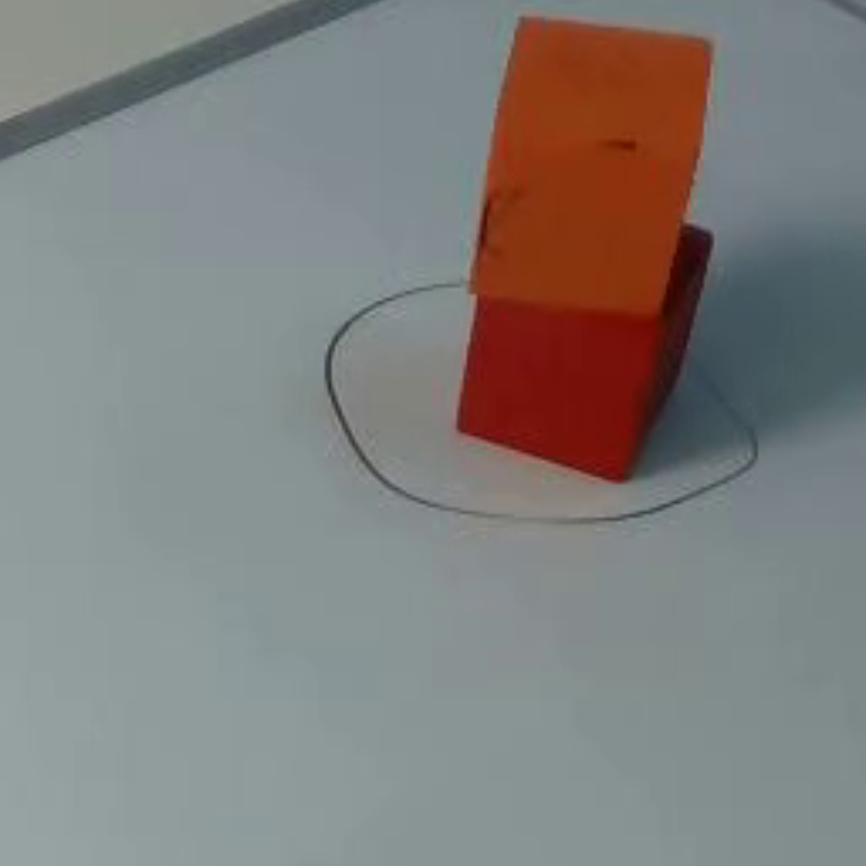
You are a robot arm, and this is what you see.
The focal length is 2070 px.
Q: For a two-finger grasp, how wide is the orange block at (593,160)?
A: I'd estimate 4.8cm.
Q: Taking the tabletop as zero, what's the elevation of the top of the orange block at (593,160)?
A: Its top is 11.1cm up.
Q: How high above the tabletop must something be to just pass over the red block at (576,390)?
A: It reaches 5.5cm.
